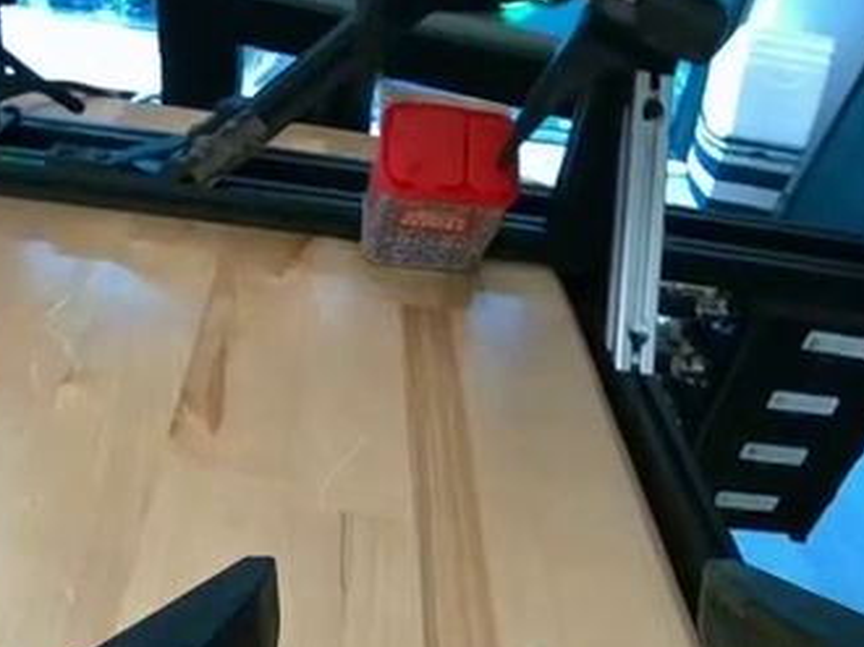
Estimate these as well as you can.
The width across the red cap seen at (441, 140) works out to 2 inches.
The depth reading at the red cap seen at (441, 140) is 16 inches.
